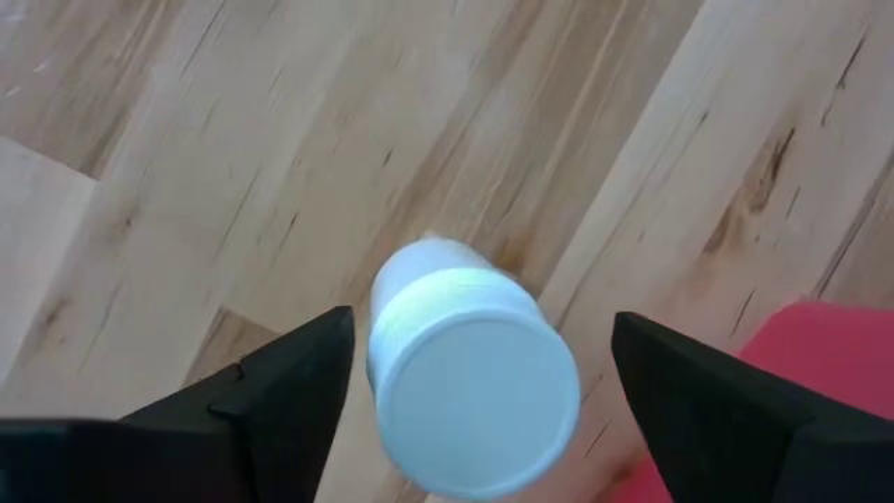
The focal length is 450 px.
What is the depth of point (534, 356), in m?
0.076
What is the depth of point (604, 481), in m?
0.164
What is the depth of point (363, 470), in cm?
15.0
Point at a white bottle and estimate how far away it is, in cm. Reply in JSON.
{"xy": [472, 380], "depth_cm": 7.5}
